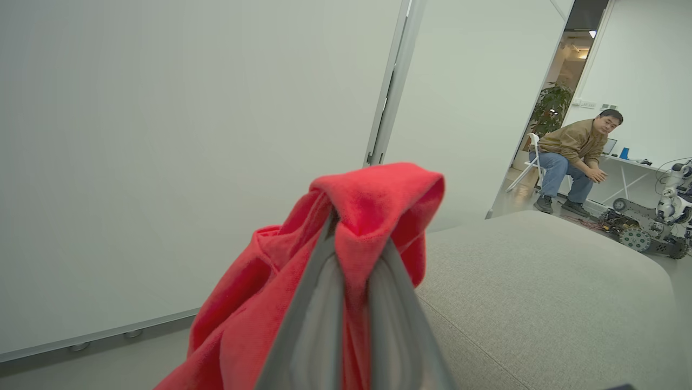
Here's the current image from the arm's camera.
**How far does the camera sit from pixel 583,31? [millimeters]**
2683 mm

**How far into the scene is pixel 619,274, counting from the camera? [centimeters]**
63.2 cm

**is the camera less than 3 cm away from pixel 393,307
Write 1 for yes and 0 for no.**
0

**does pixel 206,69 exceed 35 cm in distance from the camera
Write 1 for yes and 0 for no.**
1

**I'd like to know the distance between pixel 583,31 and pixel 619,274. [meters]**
3.358 m

